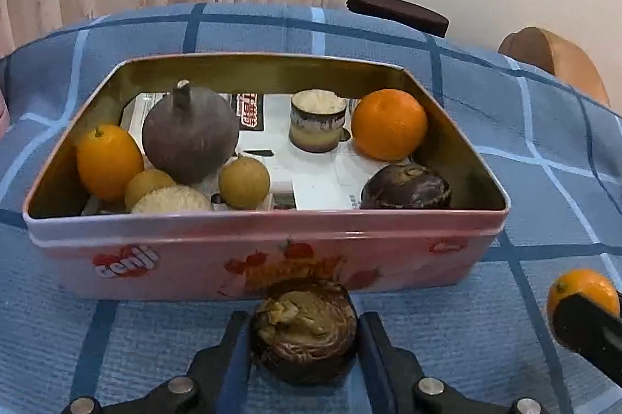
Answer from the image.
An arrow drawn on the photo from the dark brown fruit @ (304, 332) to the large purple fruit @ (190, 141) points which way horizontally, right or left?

left

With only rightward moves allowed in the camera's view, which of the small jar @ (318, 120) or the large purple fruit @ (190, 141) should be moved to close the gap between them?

the large purple fruit

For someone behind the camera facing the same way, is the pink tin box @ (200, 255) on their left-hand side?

yes

